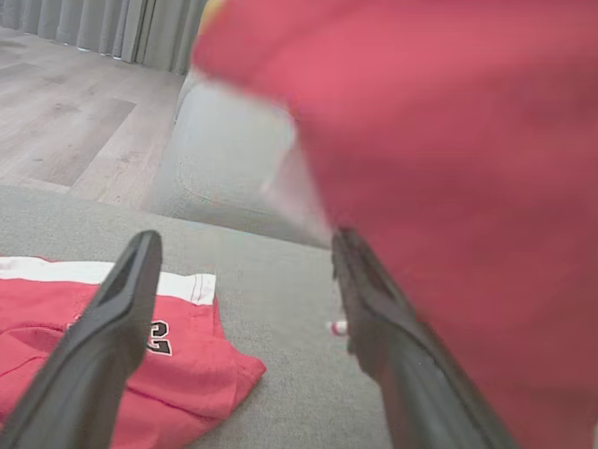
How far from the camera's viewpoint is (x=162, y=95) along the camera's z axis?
104.32 inches

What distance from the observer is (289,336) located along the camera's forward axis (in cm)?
35.3

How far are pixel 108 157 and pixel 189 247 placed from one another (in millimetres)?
1254

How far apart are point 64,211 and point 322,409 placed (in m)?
0.320

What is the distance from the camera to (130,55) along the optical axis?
11.001 ft

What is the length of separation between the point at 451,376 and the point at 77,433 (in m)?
0.055

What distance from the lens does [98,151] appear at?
1547 millimetres

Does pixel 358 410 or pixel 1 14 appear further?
pixel 1 14

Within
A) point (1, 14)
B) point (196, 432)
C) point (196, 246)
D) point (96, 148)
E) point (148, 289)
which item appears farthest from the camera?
point (1, 14)

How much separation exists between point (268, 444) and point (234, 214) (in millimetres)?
440

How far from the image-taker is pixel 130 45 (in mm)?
3320

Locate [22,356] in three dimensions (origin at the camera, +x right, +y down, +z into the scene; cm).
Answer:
(-14.2, 6.9, 21.1)

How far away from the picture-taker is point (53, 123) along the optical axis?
5.382 ft

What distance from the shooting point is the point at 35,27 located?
124.75 inches

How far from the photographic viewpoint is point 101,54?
3317 millimetres

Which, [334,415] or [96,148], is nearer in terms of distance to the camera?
[334,415]

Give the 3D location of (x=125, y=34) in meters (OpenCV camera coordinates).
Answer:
(-1.379, -1.522, 3.284)

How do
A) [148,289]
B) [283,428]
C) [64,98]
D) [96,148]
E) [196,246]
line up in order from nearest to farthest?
[148,289] → [283,428] → [196,246] → [96,148] → [64,98]

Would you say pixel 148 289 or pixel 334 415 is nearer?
pixel 148 289

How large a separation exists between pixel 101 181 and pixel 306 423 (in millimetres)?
1246

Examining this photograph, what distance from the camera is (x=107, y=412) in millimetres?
68

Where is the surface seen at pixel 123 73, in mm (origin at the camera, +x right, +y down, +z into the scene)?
(-1239, -1077, 2934)

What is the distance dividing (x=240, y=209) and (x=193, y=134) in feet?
1.009
